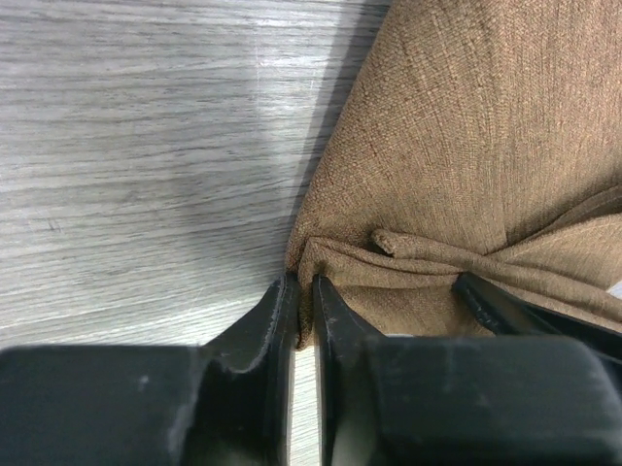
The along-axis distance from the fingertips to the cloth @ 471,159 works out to 4.4 centimetres.
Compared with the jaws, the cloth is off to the right.
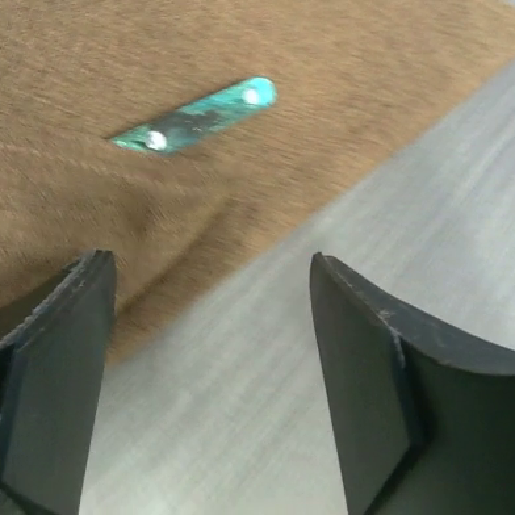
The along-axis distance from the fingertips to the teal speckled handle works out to 6.2 centimetres.
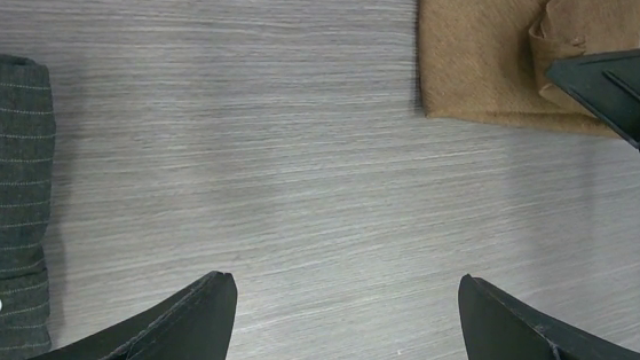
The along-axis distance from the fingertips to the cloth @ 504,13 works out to 27.3 centimetres.
